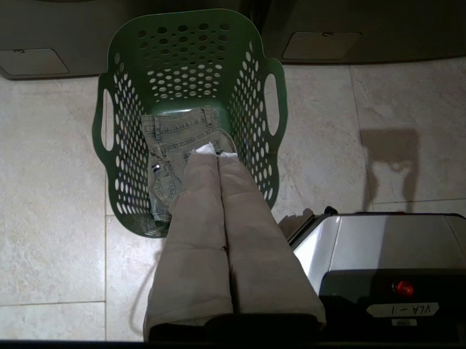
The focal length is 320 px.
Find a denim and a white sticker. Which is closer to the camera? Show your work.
Denim: at (177, 132), depth ~ 75.8 cm
White sticker: at (387, 310), depth ~ 49.2 cm
Compare the depths: 49.2 < 75.8
Closer to the camera: white sticker
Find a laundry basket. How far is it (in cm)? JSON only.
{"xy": [188, 63], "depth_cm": 69.2}
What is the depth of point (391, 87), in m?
0.851
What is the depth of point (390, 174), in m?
0.803
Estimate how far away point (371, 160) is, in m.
0.811
